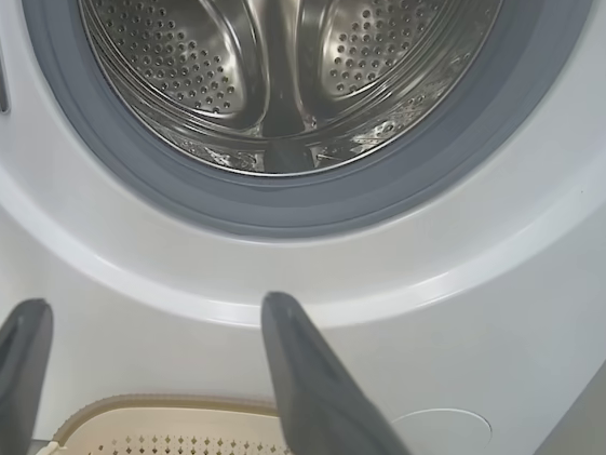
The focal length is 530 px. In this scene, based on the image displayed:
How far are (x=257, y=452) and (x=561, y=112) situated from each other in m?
0.361

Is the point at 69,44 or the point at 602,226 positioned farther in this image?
the point at 602,226

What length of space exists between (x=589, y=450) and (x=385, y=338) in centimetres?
36.7

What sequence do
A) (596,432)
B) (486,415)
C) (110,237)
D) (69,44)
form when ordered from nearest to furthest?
(69,44) < (110,237) < (486,415) < (596,432)

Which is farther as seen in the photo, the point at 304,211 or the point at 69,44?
the point at 304,211

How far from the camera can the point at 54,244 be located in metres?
0.372

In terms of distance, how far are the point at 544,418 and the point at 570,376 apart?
59 mm

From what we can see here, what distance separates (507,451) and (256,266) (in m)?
0.321

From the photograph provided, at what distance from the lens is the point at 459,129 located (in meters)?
0.374

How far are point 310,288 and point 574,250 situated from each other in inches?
7.10

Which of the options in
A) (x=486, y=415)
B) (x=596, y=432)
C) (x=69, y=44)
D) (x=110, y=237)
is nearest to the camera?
(x=69, y=44)

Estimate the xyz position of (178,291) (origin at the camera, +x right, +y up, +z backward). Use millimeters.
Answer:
(-99, -52, -424)

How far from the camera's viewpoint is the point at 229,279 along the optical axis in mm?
426

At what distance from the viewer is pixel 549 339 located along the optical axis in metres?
0.471

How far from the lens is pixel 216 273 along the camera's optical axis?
16.58 inches

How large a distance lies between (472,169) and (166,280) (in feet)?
0.764

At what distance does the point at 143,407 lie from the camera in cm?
45.8

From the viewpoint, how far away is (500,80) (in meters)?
0.357

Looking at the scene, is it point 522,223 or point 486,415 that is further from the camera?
point 486,415

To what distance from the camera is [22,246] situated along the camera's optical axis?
1.197 ft

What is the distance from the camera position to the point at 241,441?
19.31 inches

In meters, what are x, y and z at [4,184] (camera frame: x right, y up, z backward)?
(-0.208, 0.030, -0.343)

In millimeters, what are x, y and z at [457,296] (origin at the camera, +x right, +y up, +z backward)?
(110, -51, -435)
